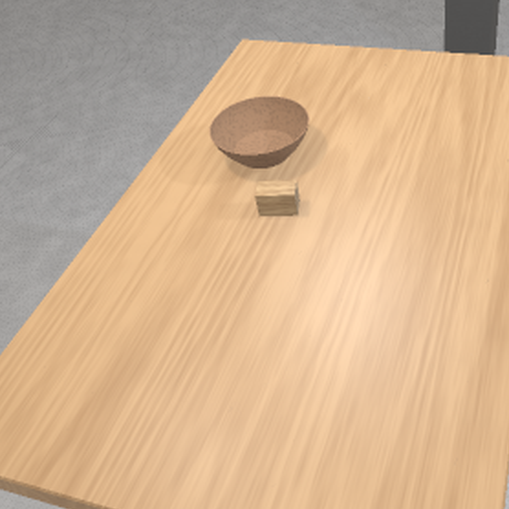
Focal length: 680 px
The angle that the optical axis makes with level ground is 44°.
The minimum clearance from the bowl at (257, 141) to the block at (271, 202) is 3.9 cm.
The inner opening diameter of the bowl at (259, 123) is 12.9 cm.
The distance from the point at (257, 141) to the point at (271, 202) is 15.0 cm.
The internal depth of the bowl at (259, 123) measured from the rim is 3.9 cm.
